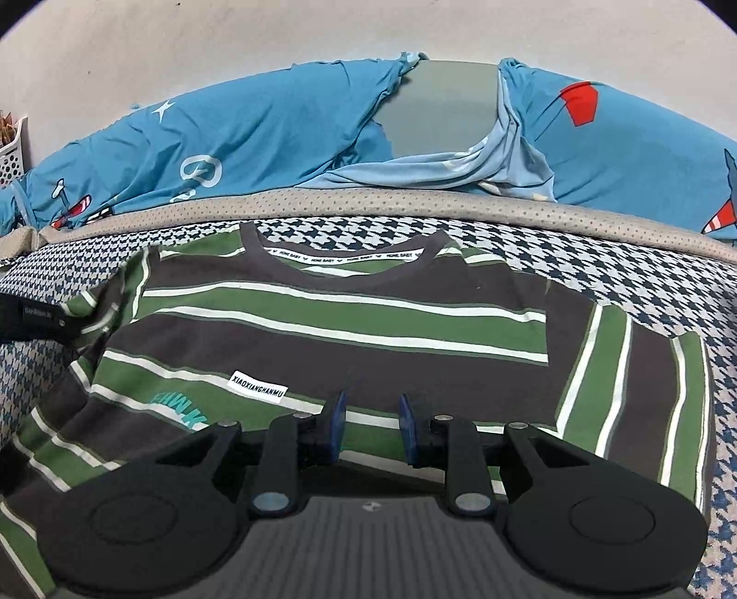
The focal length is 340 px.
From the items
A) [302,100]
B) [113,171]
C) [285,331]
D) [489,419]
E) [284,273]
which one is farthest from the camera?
[113,171]

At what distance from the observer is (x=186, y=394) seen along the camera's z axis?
185mm

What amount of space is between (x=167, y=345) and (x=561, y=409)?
25.6 cm

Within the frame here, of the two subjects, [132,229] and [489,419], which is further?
[132,229]

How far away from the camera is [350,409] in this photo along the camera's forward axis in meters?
0.176

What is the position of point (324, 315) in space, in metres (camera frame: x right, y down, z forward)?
(-0.031, -0.003, 0.228)

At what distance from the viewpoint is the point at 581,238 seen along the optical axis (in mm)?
294

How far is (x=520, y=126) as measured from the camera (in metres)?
0.285

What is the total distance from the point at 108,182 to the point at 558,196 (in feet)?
2.098

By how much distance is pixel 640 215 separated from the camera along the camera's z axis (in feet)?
0.981

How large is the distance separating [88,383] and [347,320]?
0.204 metres

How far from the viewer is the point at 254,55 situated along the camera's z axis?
35.6 cm

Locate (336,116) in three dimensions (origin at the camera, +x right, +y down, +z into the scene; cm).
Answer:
(-3.7, -22.0, 32.4)

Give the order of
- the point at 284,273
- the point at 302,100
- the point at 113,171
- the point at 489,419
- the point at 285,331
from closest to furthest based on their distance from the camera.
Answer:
the point at 489,419 < the point at 285,331 < the point at 284,273 < the point at 302,100 < the point at 113,171

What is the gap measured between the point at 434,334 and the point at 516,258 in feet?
0.396

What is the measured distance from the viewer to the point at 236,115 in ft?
1.126

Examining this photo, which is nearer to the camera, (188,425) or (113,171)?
(188,425)

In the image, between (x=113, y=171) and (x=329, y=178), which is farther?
(x=113, y=171)

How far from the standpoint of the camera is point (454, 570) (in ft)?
0.130

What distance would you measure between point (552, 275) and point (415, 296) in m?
0.120

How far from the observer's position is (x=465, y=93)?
29.7 centimetres

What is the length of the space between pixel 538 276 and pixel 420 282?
0.092 meters

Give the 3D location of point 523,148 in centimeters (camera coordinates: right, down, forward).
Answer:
(15.6, -17.7, 29.7)
